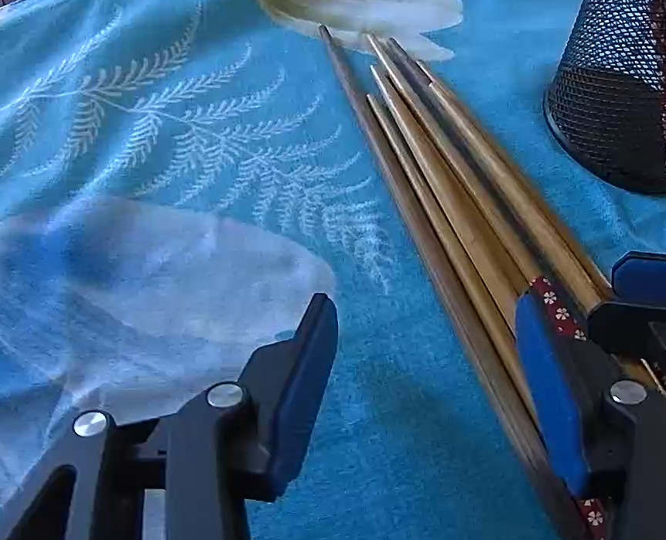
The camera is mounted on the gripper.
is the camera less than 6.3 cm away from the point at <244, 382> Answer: no
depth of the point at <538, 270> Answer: That's 14.5 cm.
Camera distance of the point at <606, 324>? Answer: 11.5 cm or so.
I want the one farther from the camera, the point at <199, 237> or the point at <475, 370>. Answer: It's the point at <199, 237>.
